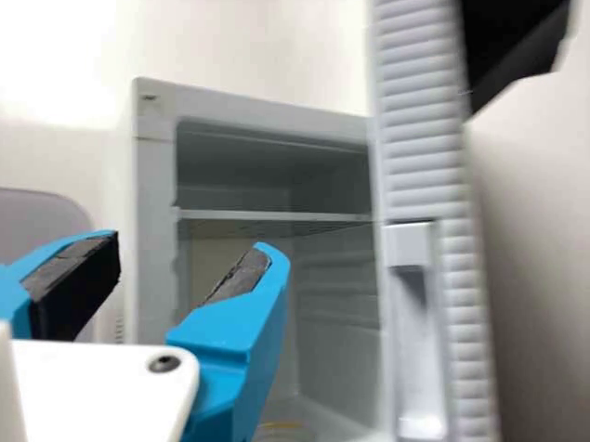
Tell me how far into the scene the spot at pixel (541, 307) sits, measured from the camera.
It's about 39.0 centimeters away.

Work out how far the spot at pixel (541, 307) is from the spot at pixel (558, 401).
Close to 8.6 centimeters.

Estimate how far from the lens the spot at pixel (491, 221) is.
Looks like 39.0 centimeters.

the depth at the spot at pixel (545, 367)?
The camera is 38.5 centimeters from the spot at pixel (545, 367).

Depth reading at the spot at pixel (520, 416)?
37.3 centimeters or so.

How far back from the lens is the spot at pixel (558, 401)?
The depth is 38.4 centimeters.

